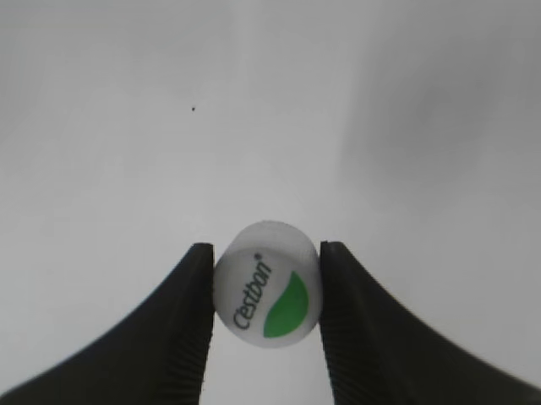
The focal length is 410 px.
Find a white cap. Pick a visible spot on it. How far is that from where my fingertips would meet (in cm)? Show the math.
Where the fingertips would meet: at (268, 273), depth ≈ 12.1 cm
White cap: at (267, 295), depth ≈ 10.9 cm
Forward = object depth − fingertip depth = 10.9 − 12.1 = -1.2 cm
Right of the fingertips ≈ 0.0 cm
Down from the fingertips ≈ 0.3 cm
Total distance = √(forward² + right² + down²) = √((-1.2)² + 0.0² + 0.3²) = 1.2 cm
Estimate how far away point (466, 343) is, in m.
0.200
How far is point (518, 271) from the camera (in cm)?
18.8
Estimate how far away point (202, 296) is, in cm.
9.8
